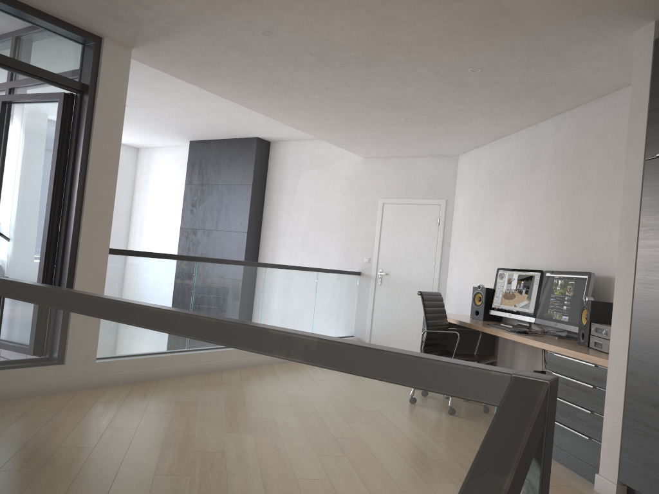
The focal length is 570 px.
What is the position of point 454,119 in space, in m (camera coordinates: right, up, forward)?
(1.23, 1.26, 5.63)

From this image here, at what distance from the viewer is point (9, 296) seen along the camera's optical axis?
61.7 inches

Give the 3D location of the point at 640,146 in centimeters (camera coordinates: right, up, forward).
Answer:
(176, 57, 324)

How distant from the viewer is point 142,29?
13.5 feet

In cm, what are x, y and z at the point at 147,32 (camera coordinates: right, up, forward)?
(-133, 157, 418)

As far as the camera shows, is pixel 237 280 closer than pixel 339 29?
No

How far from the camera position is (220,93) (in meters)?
5.56

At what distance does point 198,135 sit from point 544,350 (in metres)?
6.31

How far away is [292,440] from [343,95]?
4537 mm

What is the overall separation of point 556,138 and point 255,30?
2.87 meters

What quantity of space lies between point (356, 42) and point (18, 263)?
3079mm

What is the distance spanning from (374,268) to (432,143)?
6.33 ft

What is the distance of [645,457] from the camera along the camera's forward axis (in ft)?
9.74

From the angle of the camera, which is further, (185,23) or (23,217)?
(23,217)

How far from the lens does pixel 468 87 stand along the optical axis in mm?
4654

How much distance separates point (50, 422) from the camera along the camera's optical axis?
145cm

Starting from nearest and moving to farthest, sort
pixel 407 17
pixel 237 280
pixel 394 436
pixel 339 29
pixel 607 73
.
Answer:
pixel 394 436, pixel 407 17, pixel 339 29, pixel 607 73, pixel 237 280

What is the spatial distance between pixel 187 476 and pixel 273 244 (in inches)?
303

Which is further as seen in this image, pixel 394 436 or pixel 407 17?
pixel 407 17

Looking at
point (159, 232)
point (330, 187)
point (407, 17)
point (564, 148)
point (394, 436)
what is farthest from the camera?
point (159, 232)

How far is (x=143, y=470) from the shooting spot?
4.08 feet

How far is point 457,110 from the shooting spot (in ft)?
17.5

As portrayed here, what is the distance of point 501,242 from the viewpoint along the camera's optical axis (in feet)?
19.5
